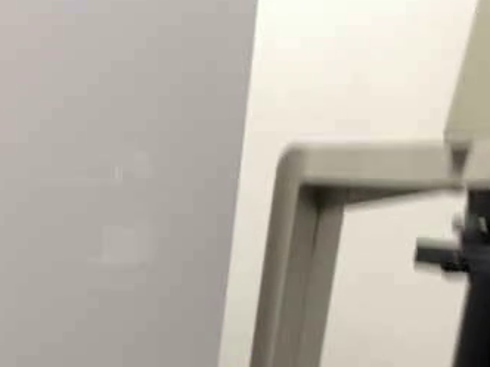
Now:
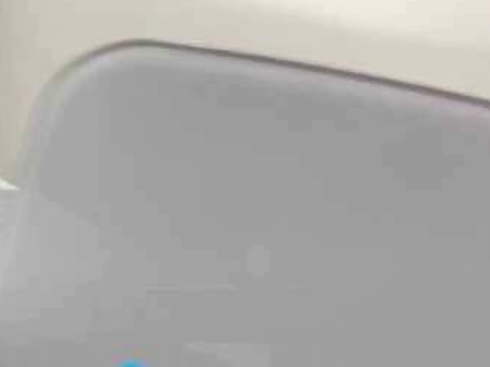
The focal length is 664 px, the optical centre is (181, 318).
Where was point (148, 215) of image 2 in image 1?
out of view
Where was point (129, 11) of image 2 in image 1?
out of view
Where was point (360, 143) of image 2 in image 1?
out of view
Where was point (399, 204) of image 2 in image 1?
out of view
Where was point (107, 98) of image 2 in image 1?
out of view
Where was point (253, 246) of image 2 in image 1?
out of view
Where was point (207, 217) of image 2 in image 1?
out of view
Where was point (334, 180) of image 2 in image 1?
out of view
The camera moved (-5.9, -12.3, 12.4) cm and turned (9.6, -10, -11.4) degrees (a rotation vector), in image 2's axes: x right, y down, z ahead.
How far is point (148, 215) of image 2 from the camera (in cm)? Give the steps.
Match in image 1: out of view, so can't triangulate
Depth: about 25.2 cm
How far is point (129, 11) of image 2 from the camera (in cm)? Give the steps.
Match in image 1: out of view, so can't triangulate
Depth: about 91.1 cm
